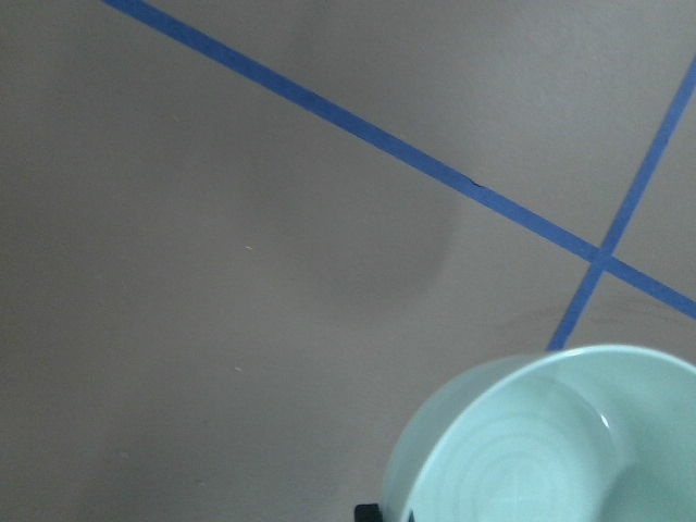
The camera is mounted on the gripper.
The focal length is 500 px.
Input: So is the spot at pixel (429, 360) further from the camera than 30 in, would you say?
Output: no
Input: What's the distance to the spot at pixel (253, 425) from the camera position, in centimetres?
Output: It's about 30.6 cm away.
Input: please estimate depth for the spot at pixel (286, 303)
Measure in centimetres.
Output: Roughly 30.1 cm from the viewpoint.
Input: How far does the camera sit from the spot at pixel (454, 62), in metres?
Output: About 0.298 m from the camera.
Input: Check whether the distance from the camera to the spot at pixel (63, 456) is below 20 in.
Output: yes
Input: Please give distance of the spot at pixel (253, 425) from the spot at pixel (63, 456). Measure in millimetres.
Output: I get 109 mm.
